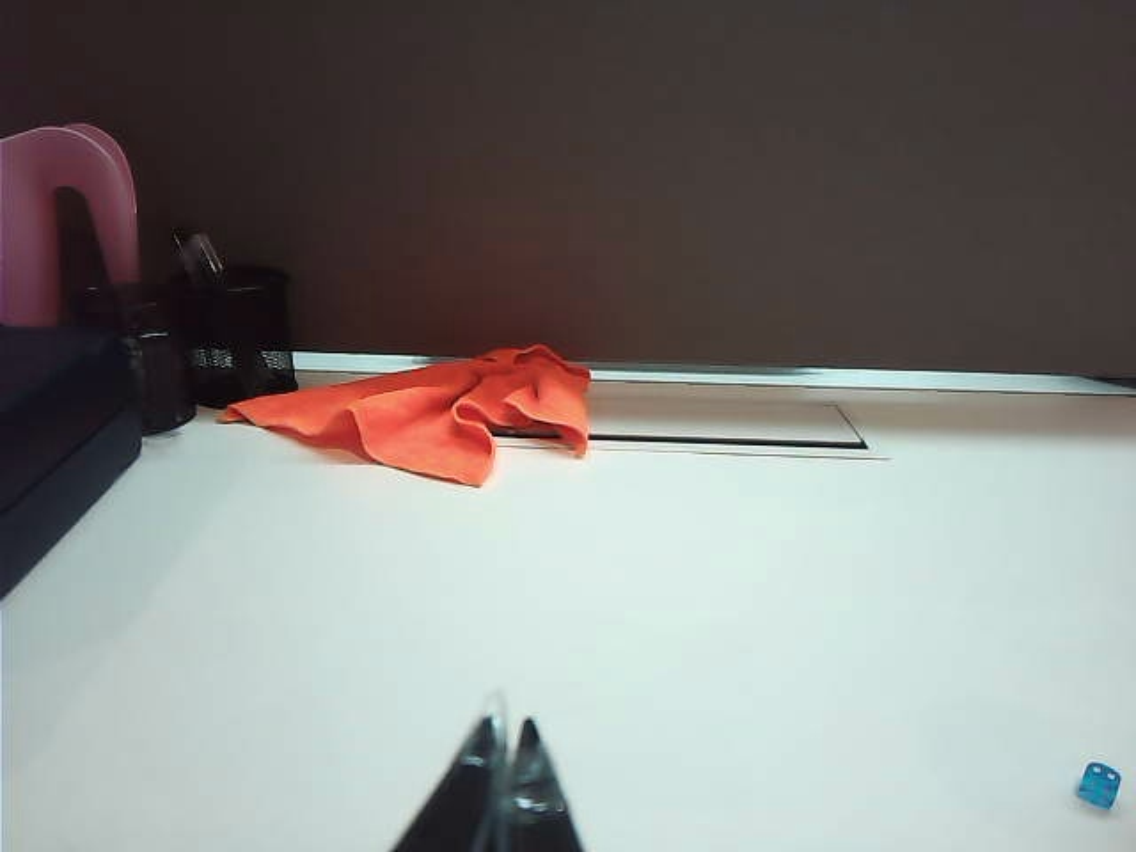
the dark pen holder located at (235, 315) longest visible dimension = 109 millimeters
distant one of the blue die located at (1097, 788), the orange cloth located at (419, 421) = the orange cloth
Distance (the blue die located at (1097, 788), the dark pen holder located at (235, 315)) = 619 millimeters
